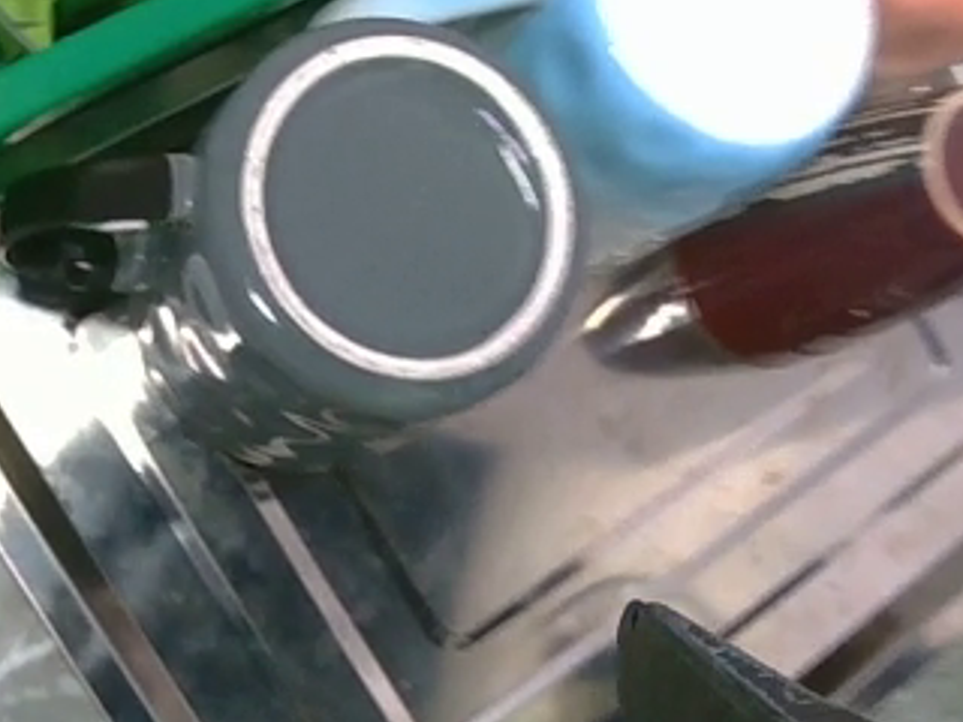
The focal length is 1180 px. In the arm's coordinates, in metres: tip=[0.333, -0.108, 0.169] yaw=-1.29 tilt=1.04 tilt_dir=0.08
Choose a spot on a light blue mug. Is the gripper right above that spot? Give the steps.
Light blue mug: at (681, 16)
Spot straight below the gripper: (112, 625)
Offset right in the image ≈ 0.106 m
Offset up in the image ≈ 0.133 m
Image right, in the arm's axes = (cos(yaw), sin(yaw)) = (cos(-1.29), sin(-1.29)) = (0.277, -0.961)
Image up, in the arm's axes = (-sin(yaw), cos(yaw)) = (0.961, 0.277)
Move = offset right · image right + offset up · image up = 0.106 · (0.277, -0.961) + 0.133 · (0.961, 0.277) = (0.157, -0.065) m
Goal = tip + move = (0.333, -0.108) + (0.157, -0.065) = (0.490, -0.173) m
Length of the move = √(0.157² + (-0.065)²) = 0.170 m
Lined up (within 0.02 m)? 0.170 ≥ 0.02, so no
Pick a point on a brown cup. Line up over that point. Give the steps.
Brown cup: at (937, 188)
Spot straight below the gripper: (112, 625)
Offset right in the image ≈ 0.178 m
Offset up in the image ≈ 0.105 m
Image right, in the arm's axes = (cos(yaw), sin(yaw)) = (cos(-1.29), sin(-1.29)) = (0.277, -0.961)
Image up, in the arm's axes = (-sin(yaw), cos(yaw)) = (0.961, 0.277)
Move = offset right · image right + offset up · image up = 0.178 · (0.277, -0.961) + 0.105 · (0.961, 0.277) = (0.150, -0.142) m
Goal = tip + move = (0.333, -0.108) + (0.150, -0.142) = (0.483, -0.250) m
Length of the move = √(0.150² + (-0.142)²) = 0.207 m
Lined up before moving (within 0.02 m)? 0.207 ≥ 0.02, so no
